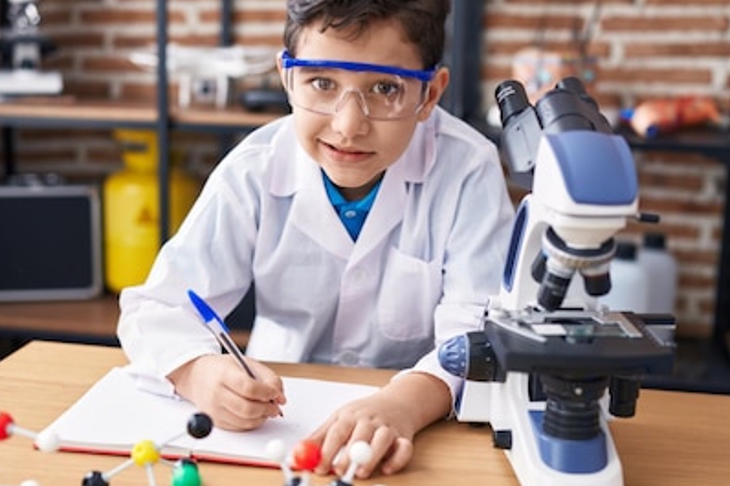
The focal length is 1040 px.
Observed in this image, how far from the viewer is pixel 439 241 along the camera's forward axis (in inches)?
59.8

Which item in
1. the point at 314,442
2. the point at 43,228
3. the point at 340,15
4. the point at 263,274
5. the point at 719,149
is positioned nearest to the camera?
the point at 314,442

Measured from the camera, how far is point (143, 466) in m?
1.05

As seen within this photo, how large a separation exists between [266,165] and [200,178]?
1.59m

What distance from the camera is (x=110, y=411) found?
1.21 meters

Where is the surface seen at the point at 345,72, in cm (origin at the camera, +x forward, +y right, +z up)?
(128, -2, 21)

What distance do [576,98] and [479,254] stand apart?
0.42m

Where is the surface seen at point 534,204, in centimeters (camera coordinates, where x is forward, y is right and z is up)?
(109, 18, 4)

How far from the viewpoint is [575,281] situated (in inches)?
45.4

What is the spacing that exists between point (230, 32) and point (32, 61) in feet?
1.81

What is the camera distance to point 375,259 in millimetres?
1548

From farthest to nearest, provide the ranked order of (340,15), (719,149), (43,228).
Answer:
(43,228), (719,149), (340,15)

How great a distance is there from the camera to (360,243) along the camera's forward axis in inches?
59.9

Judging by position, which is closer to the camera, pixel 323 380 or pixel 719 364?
pixel 323 380

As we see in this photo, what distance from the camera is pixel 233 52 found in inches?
107

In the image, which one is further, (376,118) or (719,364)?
(719,364)

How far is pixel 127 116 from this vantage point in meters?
2.64

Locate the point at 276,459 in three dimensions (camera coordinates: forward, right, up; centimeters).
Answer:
(108, -9, -22)

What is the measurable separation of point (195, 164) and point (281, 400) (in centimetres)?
196

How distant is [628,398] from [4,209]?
218 cm

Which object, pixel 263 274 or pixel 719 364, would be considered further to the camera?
pixel 719 364

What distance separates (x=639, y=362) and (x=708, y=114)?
1.86 m

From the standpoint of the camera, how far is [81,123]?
8.75 ft
